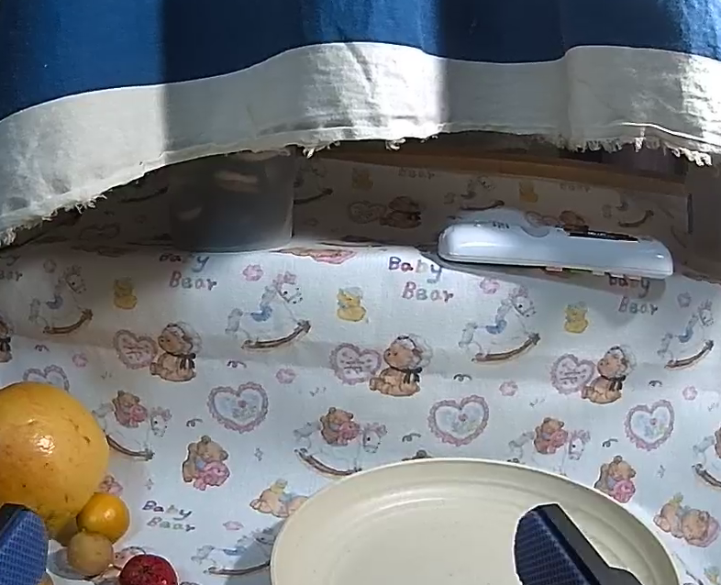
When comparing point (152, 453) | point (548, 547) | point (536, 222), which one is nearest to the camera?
point (548, 547)

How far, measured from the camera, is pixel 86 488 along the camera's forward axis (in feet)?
0.801

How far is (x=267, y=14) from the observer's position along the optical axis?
0.822 feet

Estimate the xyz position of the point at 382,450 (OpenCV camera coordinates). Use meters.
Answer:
(0.015, 0.096, 0.334)

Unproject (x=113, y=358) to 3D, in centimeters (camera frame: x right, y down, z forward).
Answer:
(-15.3, 4.0, 32.4)

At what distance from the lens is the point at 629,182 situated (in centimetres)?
44.3

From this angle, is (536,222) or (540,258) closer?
(540,258)

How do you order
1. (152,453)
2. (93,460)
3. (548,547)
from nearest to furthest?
(548,547) < (93,460) < (152,453)

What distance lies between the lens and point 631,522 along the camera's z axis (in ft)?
0.869

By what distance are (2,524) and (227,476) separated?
26.0 centimetres

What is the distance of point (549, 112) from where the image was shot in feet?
1.093

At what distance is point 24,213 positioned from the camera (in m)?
0.202

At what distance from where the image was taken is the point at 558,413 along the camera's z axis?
330mm

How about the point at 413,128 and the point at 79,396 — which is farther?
the point at 79,396

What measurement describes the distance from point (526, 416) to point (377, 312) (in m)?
0.115

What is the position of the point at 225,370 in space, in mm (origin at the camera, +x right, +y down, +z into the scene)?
(-80, 46, 326)

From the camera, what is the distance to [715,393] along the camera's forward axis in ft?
1.054

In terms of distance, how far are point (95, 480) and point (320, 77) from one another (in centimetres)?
22.7

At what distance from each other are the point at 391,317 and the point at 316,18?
0.540ft

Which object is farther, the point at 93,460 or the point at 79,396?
the point at 79,396

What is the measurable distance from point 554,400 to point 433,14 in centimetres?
23.6

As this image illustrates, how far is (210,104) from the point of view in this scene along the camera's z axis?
278 mm

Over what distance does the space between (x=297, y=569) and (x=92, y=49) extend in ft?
0.834
